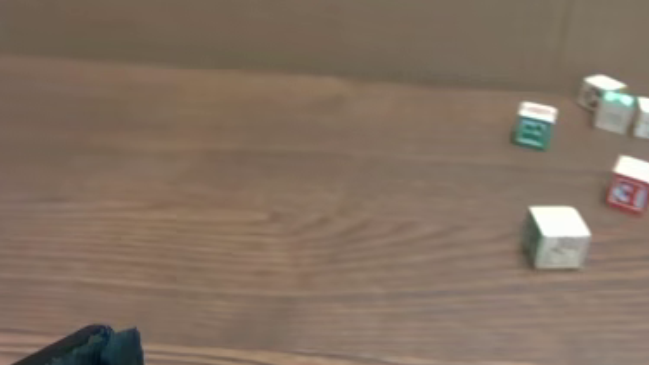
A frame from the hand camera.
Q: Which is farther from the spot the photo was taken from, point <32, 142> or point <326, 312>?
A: Point <32, 142>.
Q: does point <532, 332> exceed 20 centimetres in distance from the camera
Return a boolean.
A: True
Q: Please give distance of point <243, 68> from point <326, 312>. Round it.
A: 39 centimetres.
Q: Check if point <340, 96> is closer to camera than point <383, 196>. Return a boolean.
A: False
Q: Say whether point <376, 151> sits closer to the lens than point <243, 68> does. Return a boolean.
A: True
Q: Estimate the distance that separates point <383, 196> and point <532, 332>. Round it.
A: 16 centimetres.
